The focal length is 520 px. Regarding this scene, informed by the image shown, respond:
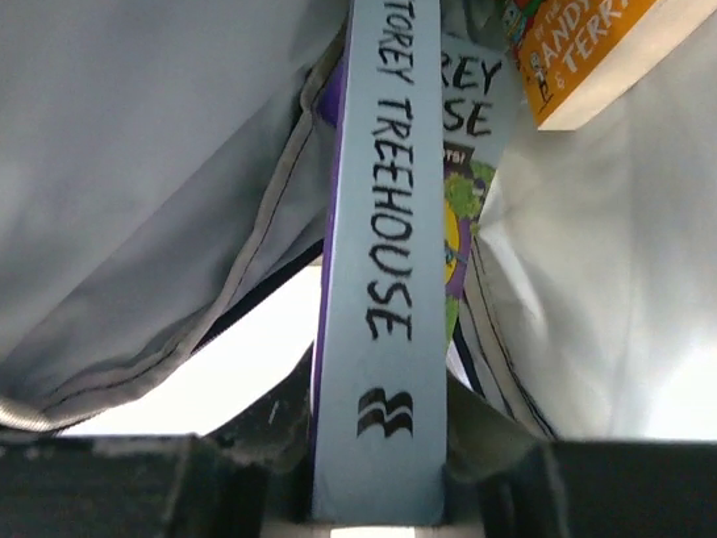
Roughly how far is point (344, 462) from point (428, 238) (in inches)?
1.52

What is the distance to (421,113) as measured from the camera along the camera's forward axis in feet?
0.321

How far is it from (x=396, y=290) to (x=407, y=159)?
0.025m

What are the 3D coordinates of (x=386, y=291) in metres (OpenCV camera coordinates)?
(0.005, 0.004, 0.084)

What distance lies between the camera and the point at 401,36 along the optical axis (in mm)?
104

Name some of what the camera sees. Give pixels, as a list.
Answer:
- orange-covered book (599,12)

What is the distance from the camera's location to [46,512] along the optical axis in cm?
4.7

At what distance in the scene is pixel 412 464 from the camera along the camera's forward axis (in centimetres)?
7.6

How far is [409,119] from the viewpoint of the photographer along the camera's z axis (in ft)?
0.318

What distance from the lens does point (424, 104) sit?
0.099 m

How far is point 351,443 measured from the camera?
0.076 metres

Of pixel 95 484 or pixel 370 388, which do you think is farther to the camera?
pixel 370 388

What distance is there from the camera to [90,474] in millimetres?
49

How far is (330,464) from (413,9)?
0.091 metres

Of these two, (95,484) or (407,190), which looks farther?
(407,190)

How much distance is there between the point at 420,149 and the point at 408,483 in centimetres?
5.7

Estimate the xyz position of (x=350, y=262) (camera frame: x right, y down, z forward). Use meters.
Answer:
(-0.001, -0.001, 0.085)
